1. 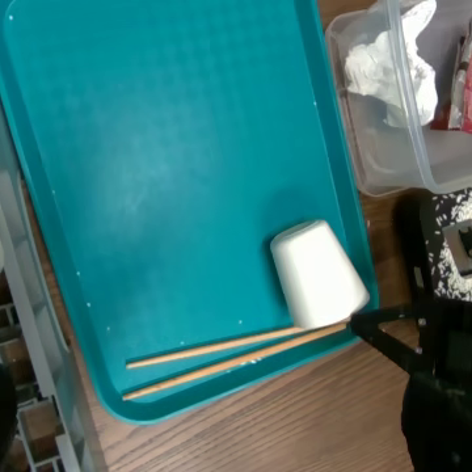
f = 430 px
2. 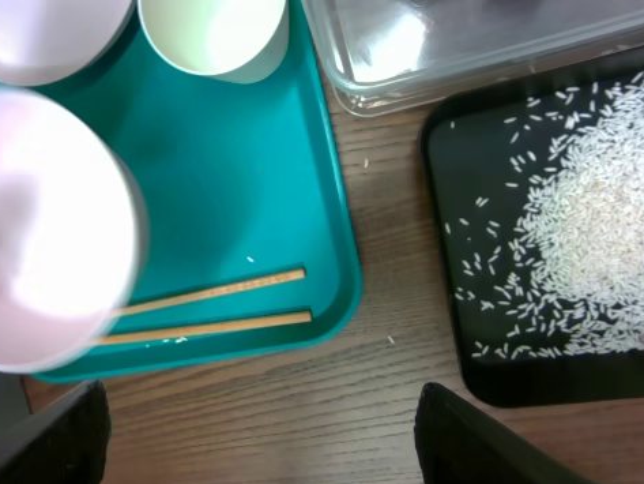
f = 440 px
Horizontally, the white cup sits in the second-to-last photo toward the right.
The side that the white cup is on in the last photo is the left.
